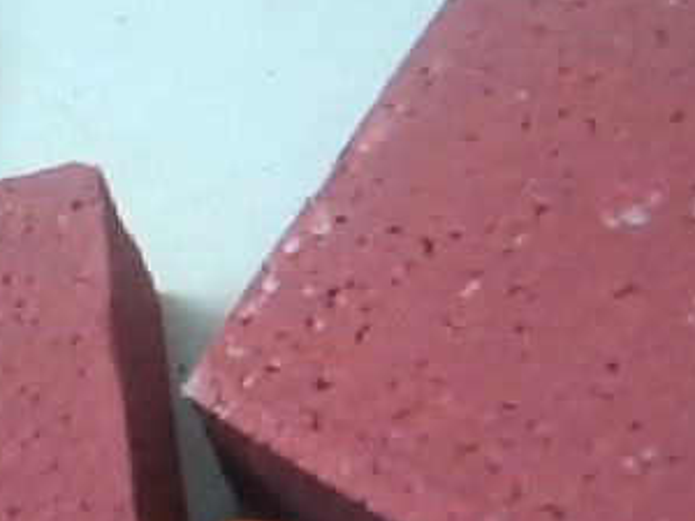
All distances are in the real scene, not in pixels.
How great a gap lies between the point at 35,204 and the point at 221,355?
0.037m

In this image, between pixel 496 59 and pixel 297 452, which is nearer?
pixel 297 452

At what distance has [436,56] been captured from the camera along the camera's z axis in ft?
0.620

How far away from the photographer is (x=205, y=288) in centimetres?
22.6

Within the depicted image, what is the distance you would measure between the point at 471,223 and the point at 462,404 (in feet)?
0.094

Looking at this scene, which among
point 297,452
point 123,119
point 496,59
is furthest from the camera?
point 123,119

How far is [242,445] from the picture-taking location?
167mm

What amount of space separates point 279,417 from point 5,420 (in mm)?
38

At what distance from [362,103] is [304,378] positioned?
9.5cm

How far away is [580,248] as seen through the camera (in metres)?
0.171

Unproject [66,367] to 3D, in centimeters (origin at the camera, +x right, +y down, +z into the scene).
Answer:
(-3.9, 1.5, 15.7)

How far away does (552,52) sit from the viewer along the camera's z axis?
18.8 cm

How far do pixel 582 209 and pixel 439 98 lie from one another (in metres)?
0.029

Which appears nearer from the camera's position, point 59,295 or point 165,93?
point 59,295

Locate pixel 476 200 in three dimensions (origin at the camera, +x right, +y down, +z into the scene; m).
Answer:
(0.019, -0.009, 0.176)

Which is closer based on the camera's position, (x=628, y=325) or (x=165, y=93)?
(x=628, y=325)

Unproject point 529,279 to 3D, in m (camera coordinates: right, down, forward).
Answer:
(0.026, 0.003, 0.169)

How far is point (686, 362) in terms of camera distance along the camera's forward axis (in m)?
0.162

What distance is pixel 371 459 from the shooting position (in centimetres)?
15.8

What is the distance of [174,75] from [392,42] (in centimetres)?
4.8

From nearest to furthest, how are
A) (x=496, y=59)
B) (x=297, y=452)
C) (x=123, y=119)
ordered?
(x=297, y=452) → (x=496, y=59) → (x=123, y=119)

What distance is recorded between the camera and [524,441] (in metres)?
0.158

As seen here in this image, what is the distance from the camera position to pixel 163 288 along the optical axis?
226 mm
